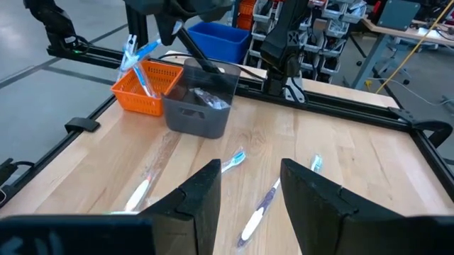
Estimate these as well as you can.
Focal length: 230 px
Is the grey bin at pixel [193, 119] within 0.05 metres of where the gripper's forward line would pass? Yes or no?
No.
so is the toothbrush at pixel [238, 158] within 0.8 metres of the fingertips in a straight line or what? Yes or no?
Yes.
